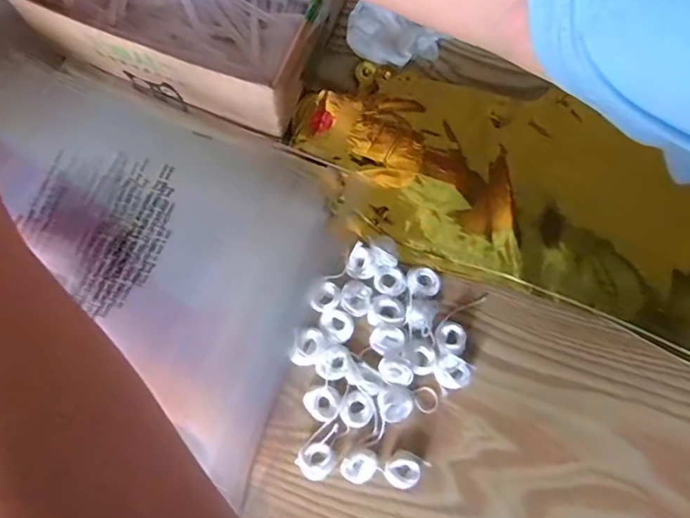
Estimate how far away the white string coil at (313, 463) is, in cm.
30.1
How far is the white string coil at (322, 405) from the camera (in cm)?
30.8
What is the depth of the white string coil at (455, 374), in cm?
31.0
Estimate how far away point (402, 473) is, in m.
0.295
